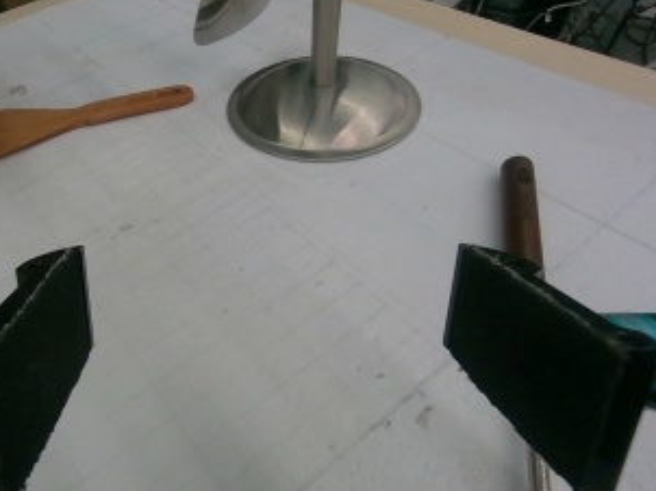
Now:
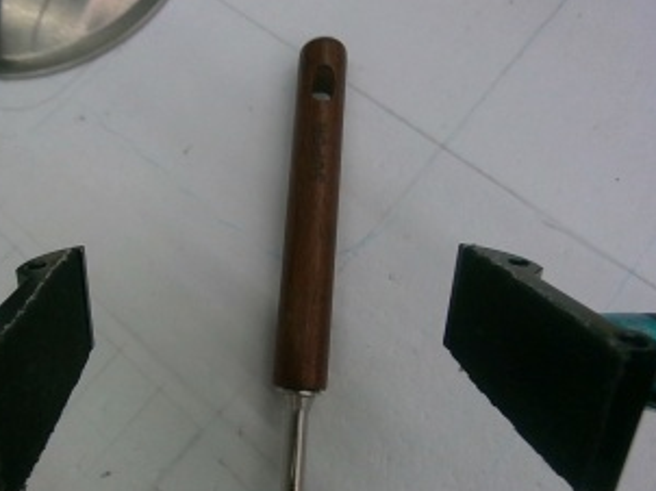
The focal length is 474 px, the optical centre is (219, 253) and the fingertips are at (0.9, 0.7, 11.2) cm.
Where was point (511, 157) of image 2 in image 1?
out of view
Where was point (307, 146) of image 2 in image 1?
[516, 204]
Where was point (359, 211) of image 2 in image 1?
[551, 251]
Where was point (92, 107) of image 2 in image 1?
[359, 180]
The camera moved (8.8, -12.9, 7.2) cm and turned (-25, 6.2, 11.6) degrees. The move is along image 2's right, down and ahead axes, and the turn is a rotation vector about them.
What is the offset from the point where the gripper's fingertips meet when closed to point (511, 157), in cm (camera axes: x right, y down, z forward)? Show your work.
In image 1: out of view, so can't triangulate
Depth: about 16.8 cm
Right of the camera: about 10.5 cm
Down from the camera: about -3.4 cm
Offset = (right, down, depth) - fingertips = (10.5, -3.4, 16.8) - (0.9, 0.7, 11.2) = (9.6, -4.1, 5.6) cm
Would closing now pinch that exact spot? no
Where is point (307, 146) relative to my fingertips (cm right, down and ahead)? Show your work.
In image 1: (516, 204)
Lens distortion: small
Without the rotation = (516, 204) rotated by (25, -6.2, -11.6) degrees = (455, -84)
Shift in y = -84 - 146 = -230 px
Pixels from centre = -84 - 253 = -337 px
Depth = (focal length * move down - pixels from centre * move ahead) / shift = (474 * (-12.9) - (-337) * 7.2) / (-230) = (-6114.6 - (-2426.4)) / (-230) = -3688.2 / (-230) = 16.0 cm
Right of the camera = (x - centre x) * depth / focal length = (307 - 219) * 16.0 / 474 = 3.0 cm
Down from the camera = (y - centre y) * depth / focal length = (146 - 253) * 16.0 / 474 = -3.6 cm
Offset = (right, down, depth) - fingertips = (3.0, -3.6, 16.0) - (0.9, 0.7, 11.2) = (2.1, -4.3, 4.8) cm
Would closing now pinch that exact spot? no
